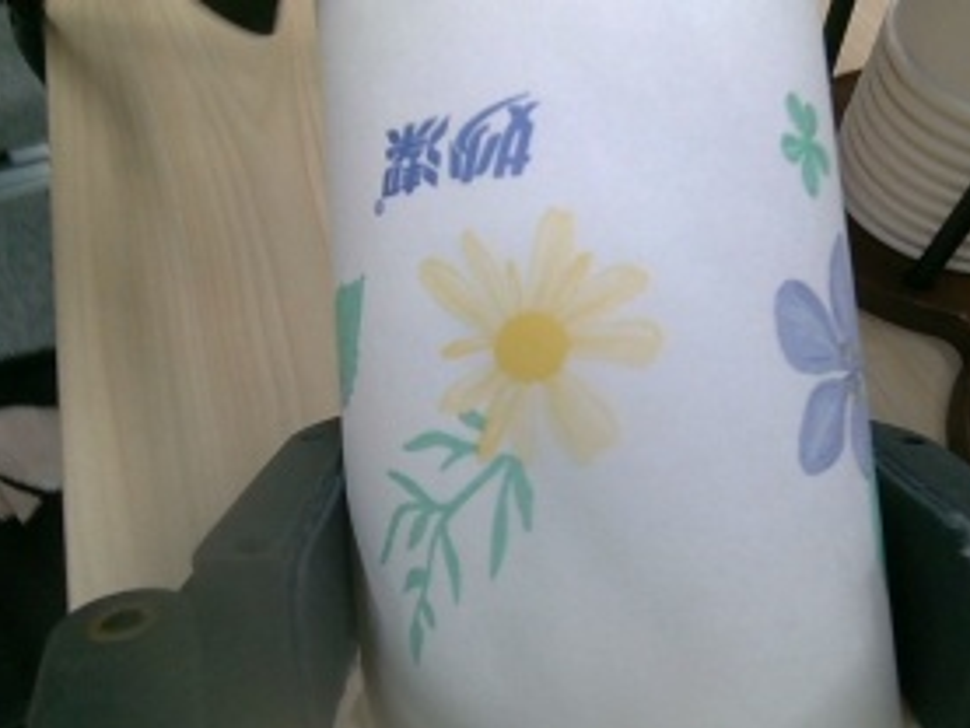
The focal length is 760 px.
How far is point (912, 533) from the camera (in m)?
0.076
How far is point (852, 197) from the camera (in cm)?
21.7
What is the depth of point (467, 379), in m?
0.067
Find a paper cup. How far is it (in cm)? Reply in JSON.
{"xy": [632, 673], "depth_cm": 6.3}
